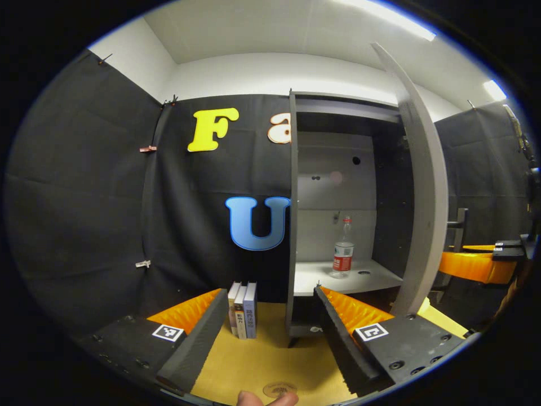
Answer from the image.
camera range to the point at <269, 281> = 88 centimeters
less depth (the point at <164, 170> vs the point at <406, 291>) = The point at <406, 291>
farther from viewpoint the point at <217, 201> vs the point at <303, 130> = The point at <217, 201>
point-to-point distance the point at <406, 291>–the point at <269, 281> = 68 centimeters
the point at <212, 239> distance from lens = 89 centimeters
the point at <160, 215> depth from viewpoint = 85 centimeters
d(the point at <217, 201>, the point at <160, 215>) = 34 centimeters
